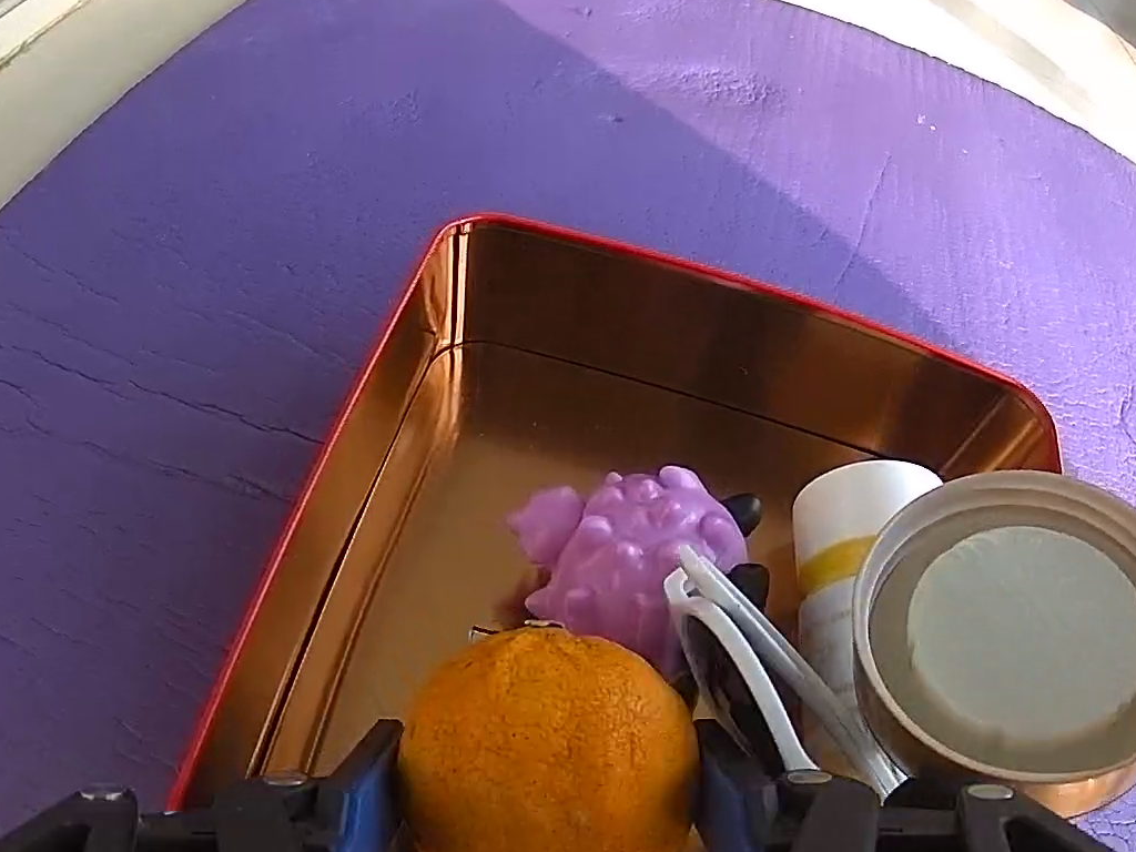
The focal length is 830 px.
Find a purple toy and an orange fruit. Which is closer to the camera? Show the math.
Purple toy: pixel (608, 553), depth ≈ 17.8 cm
Orange fruit: pixel (546, 768), depth ≈ 11.6 cm
Compare the depths: 11.6 < 17.8
Answer: orange fruit
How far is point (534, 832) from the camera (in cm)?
11.4
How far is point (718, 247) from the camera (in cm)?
30.9
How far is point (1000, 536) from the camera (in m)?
0.156
